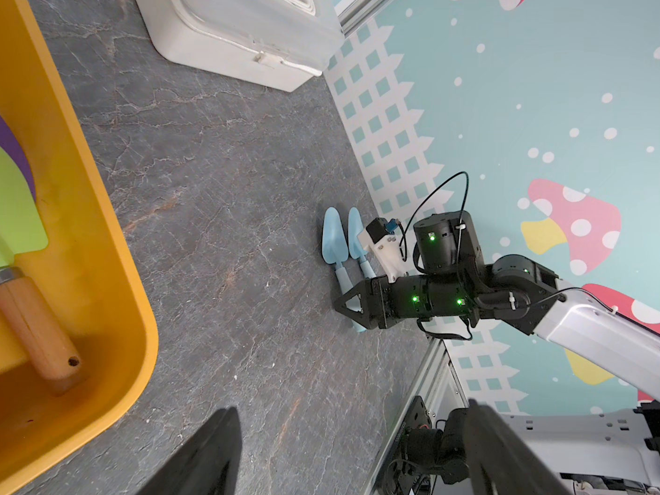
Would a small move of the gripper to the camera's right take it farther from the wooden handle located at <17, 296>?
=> yes
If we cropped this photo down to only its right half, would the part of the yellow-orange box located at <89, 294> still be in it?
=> no
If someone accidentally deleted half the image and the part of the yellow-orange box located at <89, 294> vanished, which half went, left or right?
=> left
